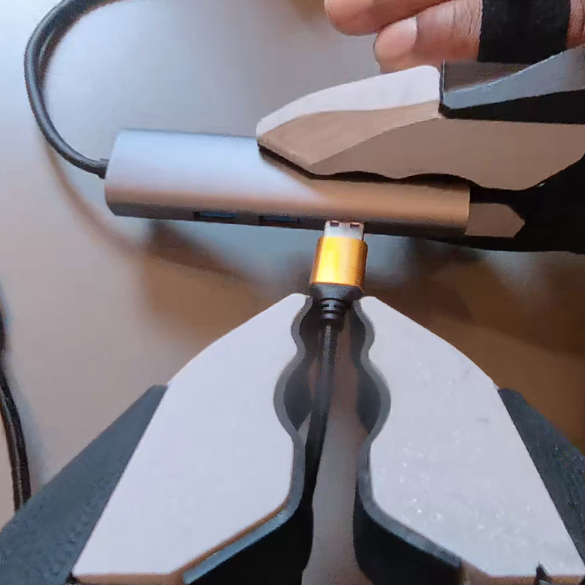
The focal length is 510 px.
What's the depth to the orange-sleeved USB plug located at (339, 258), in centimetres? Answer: About 14.3 cm from the camera.
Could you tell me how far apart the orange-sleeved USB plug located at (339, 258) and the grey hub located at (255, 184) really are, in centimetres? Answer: Approximately 3.5 cm.
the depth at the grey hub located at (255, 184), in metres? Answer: Maybe 0.157 m.
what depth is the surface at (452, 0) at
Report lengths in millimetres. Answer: It's about 146 mm away.
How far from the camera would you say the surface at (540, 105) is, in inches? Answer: 4.7 in or so.
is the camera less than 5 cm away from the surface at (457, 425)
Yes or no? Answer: no
